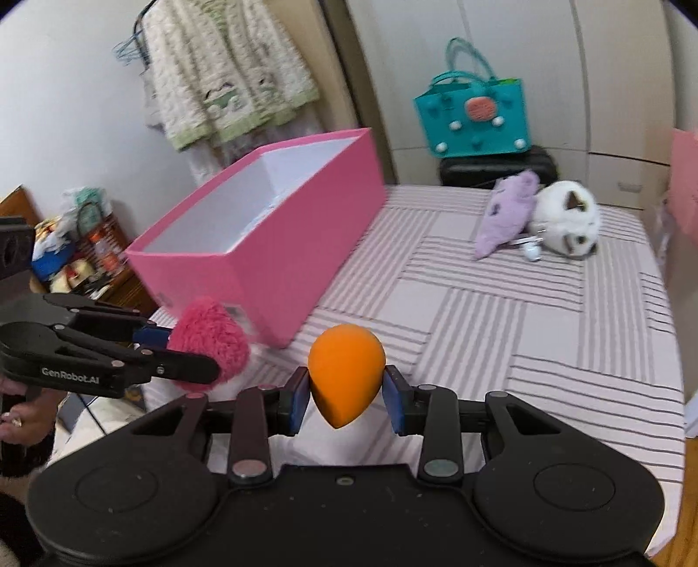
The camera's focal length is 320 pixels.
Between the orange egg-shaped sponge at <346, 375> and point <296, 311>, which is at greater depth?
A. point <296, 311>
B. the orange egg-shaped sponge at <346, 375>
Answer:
A.
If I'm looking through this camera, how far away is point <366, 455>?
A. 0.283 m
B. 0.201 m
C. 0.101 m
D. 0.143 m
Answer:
B.
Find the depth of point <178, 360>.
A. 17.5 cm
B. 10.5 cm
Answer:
A.
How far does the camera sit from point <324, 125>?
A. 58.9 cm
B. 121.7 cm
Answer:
B.
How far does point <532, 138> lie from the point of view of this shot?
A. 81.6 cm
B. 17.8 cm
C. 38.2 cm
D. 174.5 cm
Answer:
A.
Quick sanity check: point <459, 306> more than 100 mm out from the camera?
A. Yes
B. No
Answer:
A.
